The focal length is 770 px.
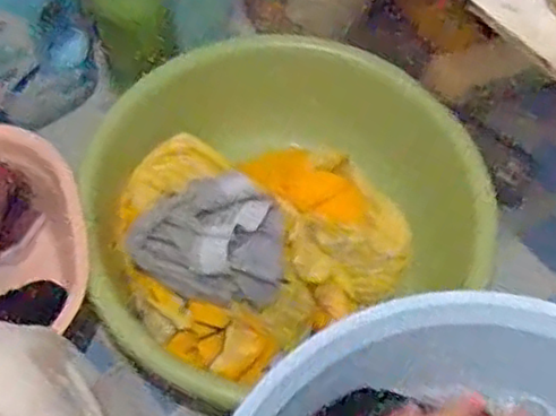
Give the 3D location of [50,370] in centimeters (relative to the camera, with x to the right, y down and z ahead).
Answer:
(-11.7, 8.3, 40.0)

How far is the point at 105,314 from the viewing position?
71.9 centimetres

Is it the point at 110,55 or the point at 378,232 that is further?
the point at 110,55

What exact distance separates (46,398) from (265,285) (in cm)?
37.8

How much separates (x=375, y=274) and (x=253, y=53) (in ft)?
0.88

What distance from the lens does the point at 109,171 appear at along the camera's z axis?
32.35 inches

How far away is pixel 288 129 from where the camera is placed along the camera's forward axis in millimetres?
852

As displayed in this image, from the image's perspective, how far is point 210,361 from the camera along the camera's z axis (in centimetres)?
73.8

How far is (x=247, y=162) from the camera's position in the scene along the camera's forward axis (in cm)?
85.4

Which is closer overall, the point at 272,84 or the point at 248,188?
the point at 248,188

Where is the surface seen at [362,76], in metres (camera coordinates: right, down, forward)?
(0.091, -0.141, 0.823)

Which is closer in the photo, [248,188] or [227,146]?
[248,188]

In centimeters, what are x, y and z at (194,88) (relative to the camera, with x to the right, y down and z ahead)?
(-8.9, -12.7, 82.2)

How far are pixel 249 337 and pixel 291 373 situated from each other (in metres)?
0.24

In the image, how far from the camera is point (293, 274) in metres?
0.77

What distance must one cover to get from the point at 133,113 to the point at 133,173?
63mm

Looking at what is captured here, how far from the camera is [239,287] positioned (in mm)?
730

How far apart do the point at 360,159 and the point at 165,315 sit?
0.27 metres

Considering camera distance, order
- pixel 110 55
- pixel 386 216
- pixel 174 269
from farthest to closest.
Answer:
pixel 110 55
pixel 386 216
pixel 174 269

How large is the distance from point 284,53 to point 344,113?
0.09 m

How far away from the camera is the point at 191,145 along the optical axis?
84.1cm

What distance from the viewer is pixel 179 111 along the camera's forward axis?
0.83 m

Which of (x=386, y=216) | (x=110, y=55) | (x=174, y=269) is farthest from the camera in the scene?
(x=110, y=55)
